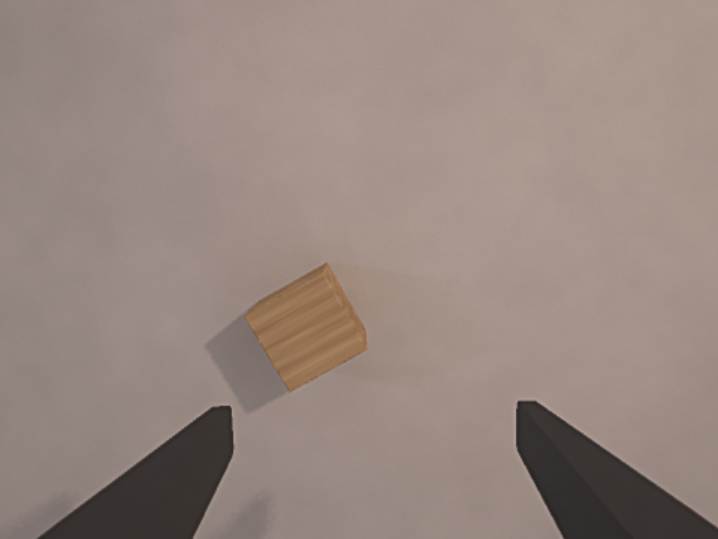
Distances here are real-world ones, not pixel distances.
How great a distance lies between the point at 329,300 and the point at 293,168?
2.73 inches

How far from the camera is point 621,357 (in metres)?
0.26

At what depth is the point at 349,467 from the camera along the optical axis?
0.27 m

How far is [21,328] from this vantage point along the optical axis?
0.26 m

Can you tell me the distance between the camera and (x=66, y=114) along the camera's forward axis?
246 mm

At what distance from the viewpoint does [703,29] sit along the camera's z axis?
245 mm

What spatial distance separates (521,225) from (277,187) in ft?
0.38

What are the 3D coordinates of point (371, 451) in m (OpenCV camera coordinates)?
(0.006, 0.091, 0.267)

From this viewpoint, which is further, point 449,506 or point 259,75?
point 449,506

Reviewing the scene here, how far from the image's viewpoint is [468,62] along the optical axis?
9.65 inches

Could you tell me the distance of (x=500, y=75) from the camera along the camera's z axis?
246 mm

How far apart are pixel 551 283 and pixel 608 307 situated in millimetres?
31

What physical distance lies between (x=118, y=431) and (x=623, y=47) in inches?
11.85

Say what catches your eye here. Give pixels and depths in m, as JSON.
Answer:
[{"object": "cube", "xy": [307, 327], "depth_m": 0.221}]

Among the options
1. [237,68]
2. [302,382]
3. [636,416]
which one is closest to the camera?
[302,382]

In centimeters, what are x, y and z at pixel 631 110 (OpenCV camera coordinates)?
(12.8, -7.5, 24.9)

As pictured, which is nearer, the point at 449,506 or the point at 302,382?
the point at 302,382

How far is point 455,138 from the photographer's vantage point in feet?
0.82
